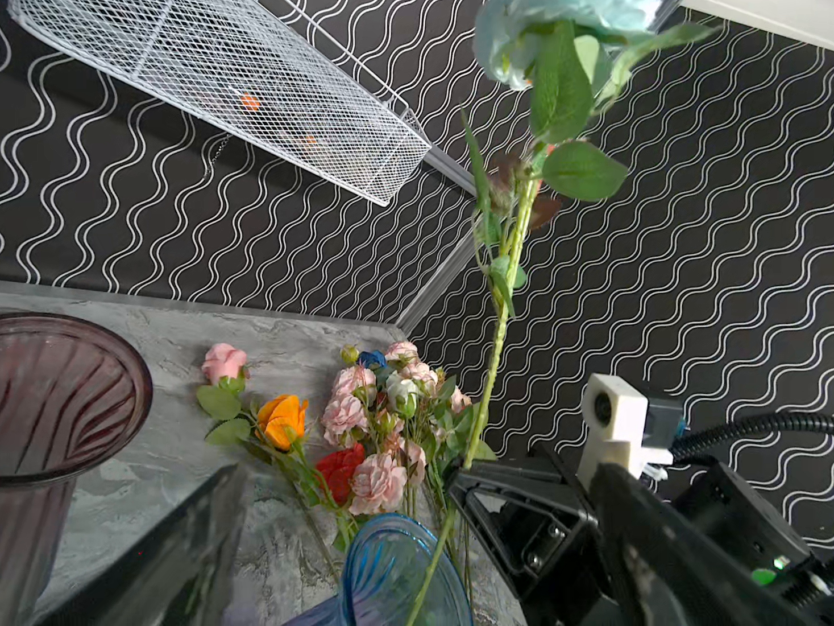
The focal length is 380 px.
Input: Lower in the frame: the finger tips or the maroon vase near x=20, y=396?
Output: In the frame, the finger tips appear lower than the maroon vase near x=20, y=396.
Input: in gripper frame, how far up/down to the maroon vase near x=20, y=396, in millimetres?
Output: The gripper should go 69mm down.
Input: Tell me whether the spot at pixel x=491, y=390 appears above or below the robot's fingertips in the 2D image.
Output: In the 2D image, the spot at pixel x=491, y=390 is above the robot's fingertips.
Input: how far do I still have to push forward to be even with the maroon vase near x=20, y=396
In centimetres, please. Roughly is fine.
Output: About 10cm along the axis.
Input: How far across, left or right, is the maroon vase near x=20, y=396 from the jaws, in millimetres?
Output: Approximately 226mm left.
